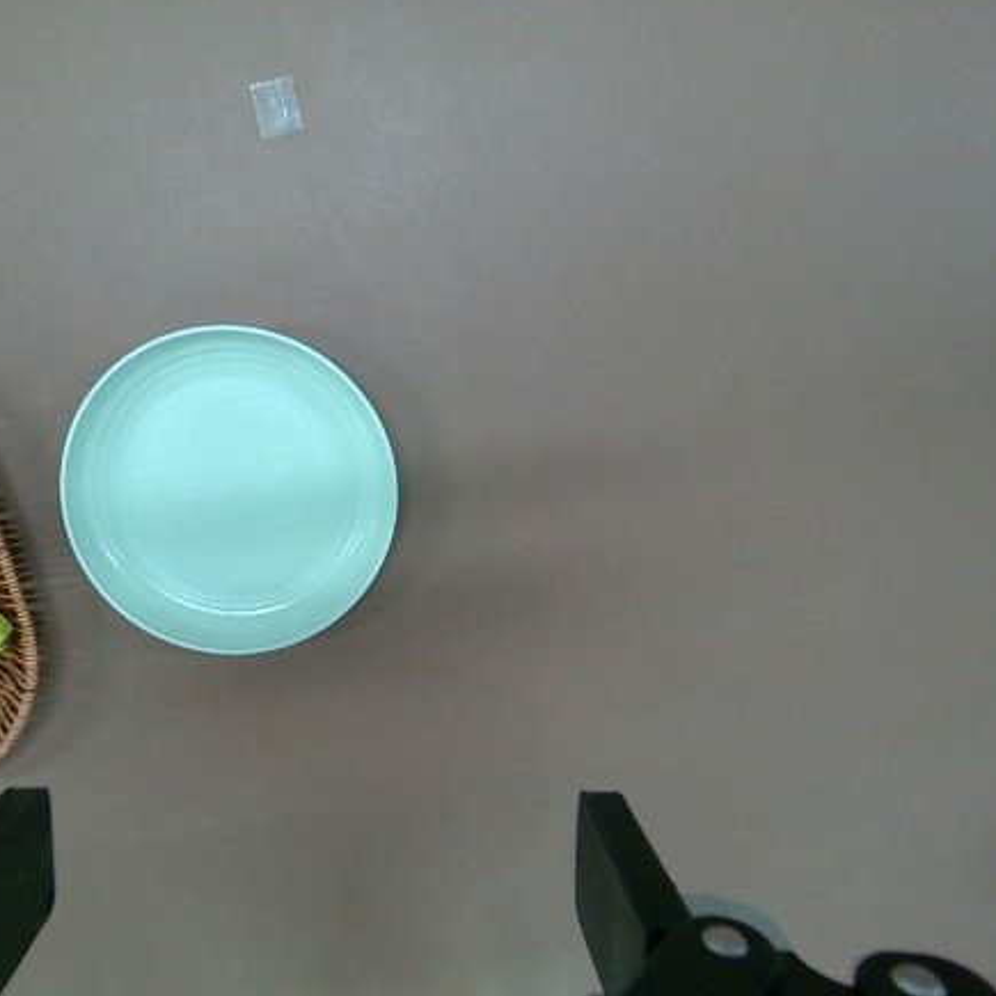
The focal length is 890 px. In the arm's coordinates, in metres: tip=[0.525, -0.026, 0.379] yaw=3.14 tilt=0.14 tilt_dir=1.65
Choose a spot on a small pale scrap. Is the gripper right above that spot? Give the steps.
Small pale scrap: pixel (278, 108)
Where the gripper would land: (348, 436)
Error right in the image ≈ -0.034 m
Error up in the image ≈ 0.186 m
Image right, in the arm's axes = (cos(yaw), sin(yaw)) = (cos(3.14), sin(3.14)) = (-1.000, 0.002)
Image up, in the arm's axes = (-sin(yaw), cos(yaw)) = (-0.002, -1.000)
Move = error right × image right + error up × image up = -0.034 × (-1.000, 0.002) + 0.186 × (-0.002, -1.000) = (0.034, -0.186) m
Goal = tip + move = (0.525, -0.026) + (0.034, -0.186) = (0.559, -0.212) m
Distance to move = √(0.034² + (-0.186)²) = 0.189 m
Lined up (within 0.02 m)? 0.189 ≥ 0.02, so no
